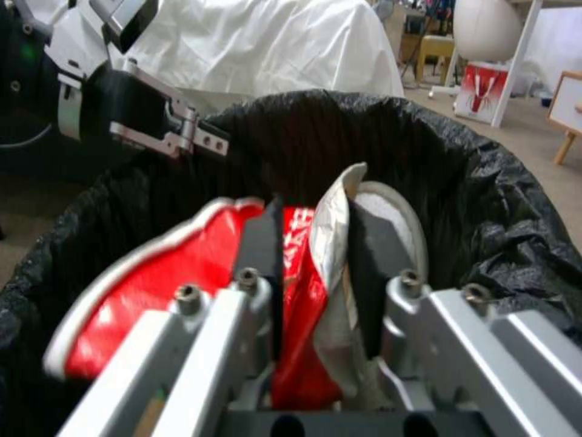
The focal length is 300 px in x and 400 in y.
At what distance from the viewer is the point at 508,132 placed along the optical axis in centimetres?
219.5

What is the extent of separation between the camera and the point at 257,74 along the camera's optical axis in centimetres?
57.1

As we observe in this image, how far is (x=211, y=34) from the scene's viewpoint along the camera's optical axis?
1.913ft

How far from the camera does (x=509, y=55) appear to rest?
8.334 feet

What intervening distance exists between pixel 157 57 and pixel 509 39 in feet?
9.58

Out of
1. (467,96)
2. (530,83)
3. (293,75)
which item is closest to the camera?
(293,75)

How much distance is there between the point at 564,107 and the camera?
5.503 ft

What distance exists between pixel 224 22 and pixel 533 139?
234.6 cm

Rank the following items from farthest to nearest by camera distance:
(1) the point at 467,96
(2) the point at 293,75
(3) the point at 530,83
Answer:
(3) the point at 530,83, (1) the point at 467,96, (2) the point at 293,75

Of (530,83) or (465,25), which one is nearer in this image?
(465,25)

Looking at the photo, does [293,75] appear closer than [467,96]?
Yes

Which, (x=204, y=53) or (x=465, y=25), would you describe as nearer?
(x=204, y=53)

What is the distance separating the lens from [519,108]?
2838 millimetres

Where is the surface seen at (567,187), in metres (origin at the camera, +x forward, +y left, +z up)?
(1.453, -1.354, 0.114)

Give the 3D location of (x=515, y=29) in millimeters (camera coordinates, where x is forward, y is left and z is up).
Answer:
(2407, -1821, 1158)

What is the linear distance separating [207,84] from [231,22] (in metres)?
0.10

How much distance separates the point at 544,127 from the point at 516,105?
721 mm

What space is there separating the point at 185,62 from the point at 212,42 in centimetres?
6.6

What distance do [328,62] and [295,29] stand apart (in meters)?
0.08

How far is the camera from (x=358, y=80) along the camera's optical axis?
22.51 inches

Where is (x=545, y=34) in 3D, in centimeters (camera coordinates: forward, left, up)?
(340.5, -291.5, 159.1)

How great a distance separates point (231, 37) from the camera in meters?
0.58

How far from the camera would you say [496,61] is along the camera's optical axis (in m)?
2.59
